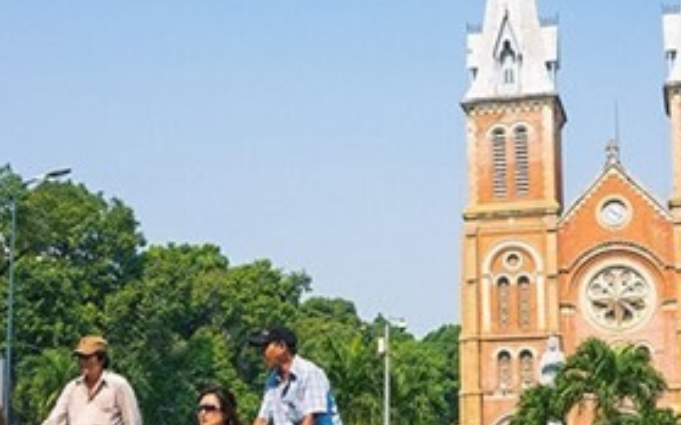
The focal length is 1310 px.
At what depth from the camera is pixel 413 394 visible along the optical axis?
46.3 meters

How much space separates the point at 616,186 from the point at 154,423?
26784 millimetres

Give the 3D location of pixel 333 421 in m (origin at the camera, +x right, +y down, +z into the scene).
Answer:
(-0.04, 1.18, 7.44)

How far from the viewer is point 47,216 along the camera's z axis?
52876 mm

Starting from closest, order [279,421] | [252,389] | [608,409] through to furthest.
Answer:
[279,421] < [608,409] < [252,389]

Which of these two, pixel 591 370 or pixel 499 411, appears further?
pixel 499 411

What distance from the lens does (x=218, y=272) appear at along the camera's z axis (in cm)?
6857

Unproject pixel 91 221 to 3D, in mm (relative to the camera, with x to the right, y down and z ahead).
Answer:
(-10131, 361, 54589)

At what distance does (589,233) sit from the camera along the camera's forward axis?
6644cm

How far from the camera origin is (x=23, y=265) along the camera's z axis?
50354mm

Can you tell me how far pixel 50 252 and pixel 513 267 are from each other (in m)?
23.8

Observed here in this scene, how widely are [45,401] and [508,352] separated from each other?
86.7ft

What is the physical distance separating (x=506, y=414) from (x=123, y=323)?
66.8 feet

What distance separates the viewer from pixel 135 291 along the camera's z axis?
5373 centimetres

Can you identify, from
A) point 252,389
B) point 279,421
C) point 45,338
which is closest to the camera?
point 279,421

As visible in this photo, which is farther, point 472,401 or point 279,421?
point 472,401

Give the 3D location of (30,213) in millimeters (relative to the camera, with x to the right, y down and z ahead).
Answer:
(-11737, 59, 50951)

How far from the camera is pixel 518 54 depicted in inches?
2676

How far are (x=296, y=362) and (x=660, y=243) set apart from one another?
2369 inches

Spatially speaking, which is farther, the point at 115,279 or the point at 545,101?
the point at 545,101

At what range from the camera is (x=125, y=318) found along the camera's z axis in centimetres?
5351

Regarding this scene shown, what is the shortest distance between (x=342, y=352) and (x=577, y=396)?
7.63 m

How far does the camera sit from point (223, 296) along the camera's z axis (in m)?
67.0
